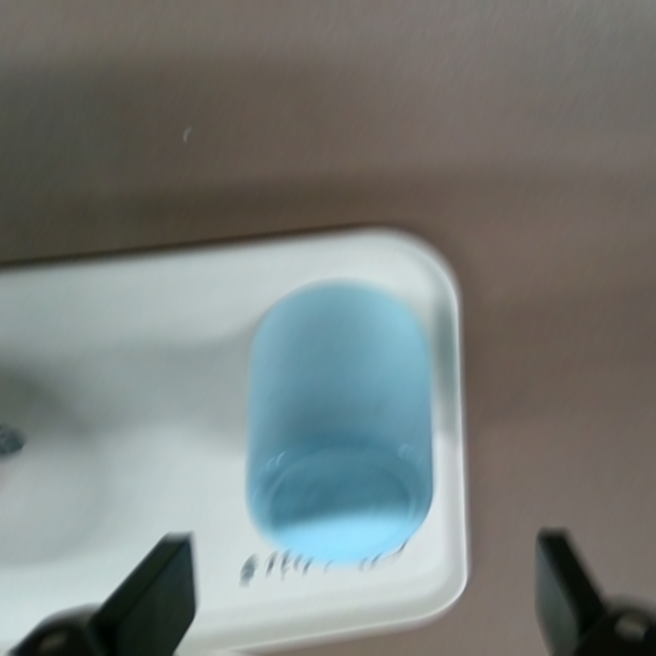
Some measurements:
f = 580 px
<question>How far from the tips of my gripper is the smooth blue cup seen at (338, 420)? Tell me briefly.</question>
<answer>Around 37 mm, I'd say.</answer>
